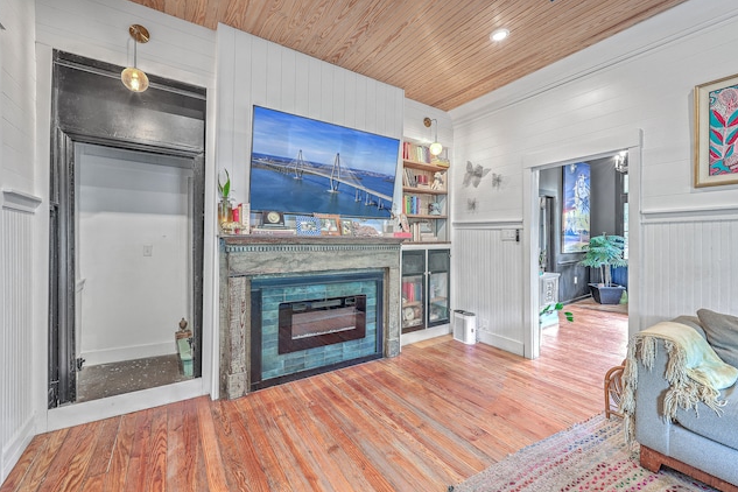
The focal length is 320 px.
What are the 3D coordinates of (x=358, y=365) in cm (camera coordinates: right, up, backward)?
(-11, -123, -328)

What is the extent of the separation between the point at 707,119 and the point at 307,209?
3170mm

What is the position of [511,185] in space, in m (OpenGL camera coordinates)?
(1.61, 0.68, -3.65)

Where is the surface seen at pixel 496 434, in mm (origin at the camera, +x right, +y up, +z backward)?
(835, -1240, -2109)

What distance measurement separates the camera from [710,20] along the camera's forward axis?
229 cm

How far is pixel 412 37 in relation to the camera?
276cm

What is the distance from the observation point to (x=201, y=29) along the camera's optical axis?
259 centimetres

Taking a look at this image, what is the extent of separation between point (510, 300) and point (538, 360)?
677 mm

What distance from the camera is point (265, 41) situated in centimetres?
280

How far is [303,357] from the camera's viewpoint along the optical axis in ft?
9.73

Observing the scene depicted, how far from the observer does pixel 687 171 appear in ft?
7.96

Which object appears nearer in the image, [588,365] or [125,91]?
[125,91]

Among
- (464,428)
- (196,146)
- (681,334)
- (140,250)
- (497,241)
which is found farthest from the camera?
(497,241)

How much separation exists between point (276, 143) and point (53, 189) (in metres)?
1.57

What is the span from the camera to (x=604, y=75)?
2903 mm

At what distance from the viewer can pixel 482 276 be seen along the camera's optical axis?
398 cm

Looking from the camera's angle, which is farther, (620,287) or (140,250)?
(620,287)

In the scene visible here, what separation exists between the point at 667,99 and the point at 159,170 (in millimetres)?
4468

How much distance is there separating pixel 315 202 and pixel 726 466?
310 centimetres

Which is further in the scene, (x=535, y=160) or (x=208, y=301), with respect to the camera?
(x=535, y=160)

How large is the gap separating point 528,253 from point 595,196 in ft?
15.4

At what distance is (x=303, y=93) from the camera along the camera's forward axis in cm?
304

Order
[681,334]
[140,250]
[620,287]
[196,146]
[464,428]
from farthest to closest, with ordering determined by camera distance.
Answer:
[620,287]
[140,250]
[196,146]
[464,428]
[681,334]
